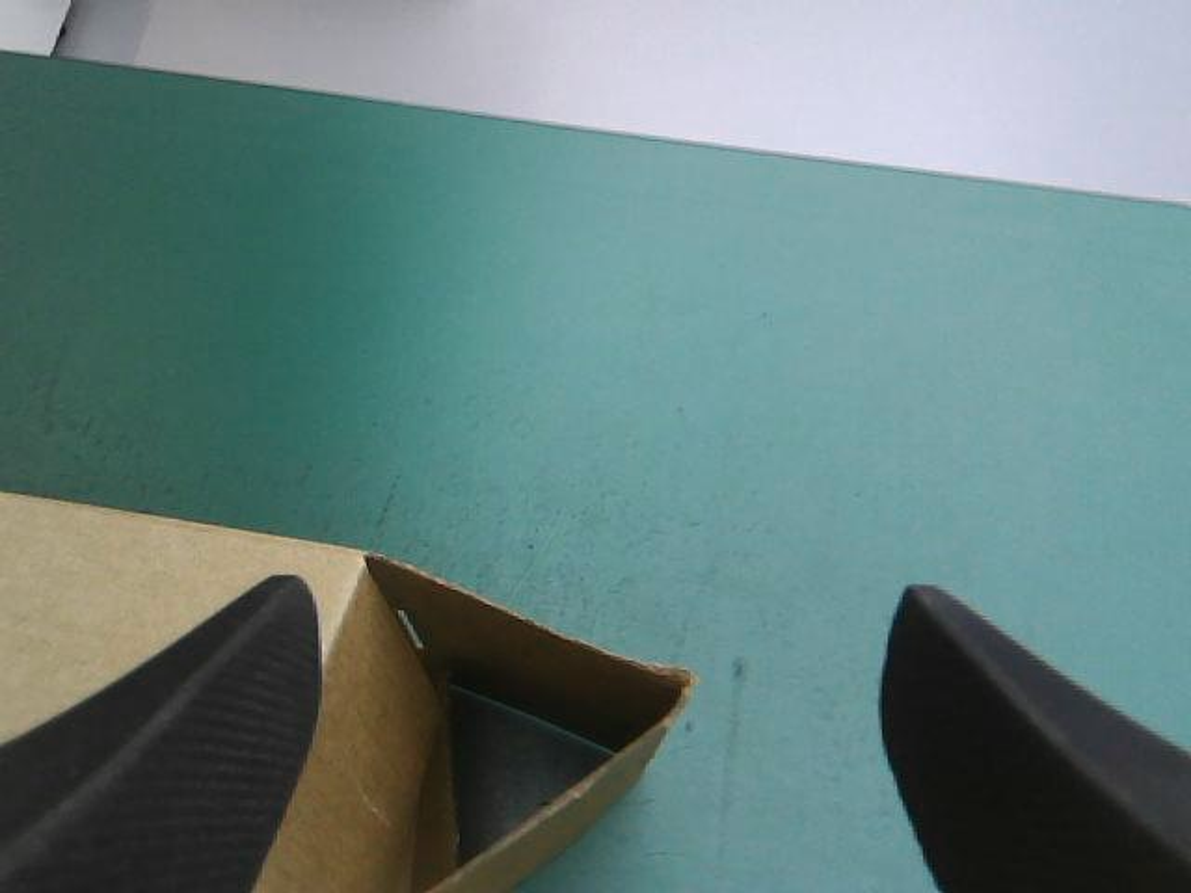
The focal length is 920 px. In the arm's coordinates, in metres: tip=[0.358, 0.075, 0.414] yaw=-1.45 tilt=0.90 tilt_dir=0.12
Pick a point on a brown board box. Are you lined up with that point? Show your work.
Brown board box: pixel (358, 838)
Going straight down, the gripper lands at: (586, 864)
Offset right in the image ~ -0.077 m
Offset up in the image ~ -0.002 m
Image right, in the arm's axes = (cos(yaw), sin(yaw)) = (cos(-1.45), sin(-1.45)) = (0.121, -0.993)
Image up, in the arm's axes = (-sin(yaw), cos(yaw)) = (0.993, 0.121)
Move = offset right * image right + offset up * image up = -0.077 * (0.121, -0.993) + (-0.002) * (0.993, 0.121) = (-0.011, 0.076) m
Goal = tip + move = (0.358, 0.075) + (-0.011, 0.076) = (0.347, 0.151) m
Distance to move = sqrt((-0.011)**2 + 0.076**2) = 0.077 m
Lined up (within 0.02 m)? 0.077 >= 0.02, so no
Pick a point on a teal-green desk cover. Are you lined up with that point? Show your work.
Teal-green desk cover: pixel (683, 399)
Going straight down, the gripper lands at: (586, 864)
Offset right in the image ~ 0.052 m
Offset up in the image ~ 0.243 m
Image right, in the arm's axes = (cos(yaw), sin(yaw)) = (cos(-1.45), sin(-1.45)) = (0.121, -0.993)
Image up, in the arm's axes = (-sin(yaw), cos(yaw)) = (0.993, 0.121)
Move = offset right * image right + offset up * image up = 0.052 * (0.121, -0.993) + 0.243 * (0.993, 0.121) = (0.248, -0.022) m
Goal = tip + move = (0.358, 0.075) + (0.248, -0.022) = (0.606, 0.053) m
Distance to move = sqrt(0.248**2 + (-0.022)**2) = 0.249 m
Lined up (within 0.02 m)? 0.249 >= 0.02, so no
